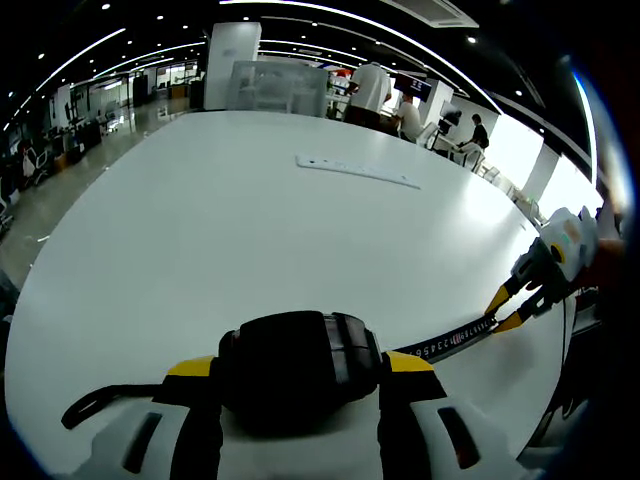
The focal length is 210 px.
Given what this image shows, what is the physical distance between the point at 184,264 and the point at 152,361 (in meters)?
0.10

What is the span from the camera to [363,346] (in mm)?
89

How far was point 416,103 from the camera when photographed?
10.797ft

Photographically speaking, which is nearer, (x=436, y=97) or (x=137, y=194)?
(x=137, y=194)

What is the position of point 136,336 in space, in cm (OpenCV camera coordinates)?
(-14.2, 6.9, 12.4)

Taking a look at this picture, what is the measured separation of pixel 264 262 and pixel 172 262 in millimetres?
95

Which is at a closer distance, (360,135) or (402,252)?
(402,252)

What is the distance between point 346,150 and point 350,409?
0.54 m

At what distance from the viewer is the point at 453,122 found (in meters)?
3.01

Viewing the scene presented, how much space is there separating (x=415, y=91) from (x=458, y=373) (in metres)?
4.31

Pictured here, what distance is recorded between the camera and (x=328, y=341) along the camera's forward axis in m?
0.08

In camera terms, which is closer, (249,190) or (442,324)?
(442,324)

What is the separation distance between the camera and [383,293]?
0.21m

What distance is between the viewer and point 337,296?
19.4 cm

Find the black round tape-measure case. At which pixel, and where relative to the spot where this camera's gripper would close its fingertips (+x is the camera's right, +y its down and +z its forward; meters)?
[301, 375], offset (-0.006, -0.012, -0.044)

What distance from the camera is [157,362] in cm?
11.7

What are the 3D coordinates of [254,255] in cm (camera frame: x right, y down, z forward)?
(-5.3, 0.2, 20.9)

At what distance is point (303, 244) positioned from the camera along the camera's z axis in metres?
0.23
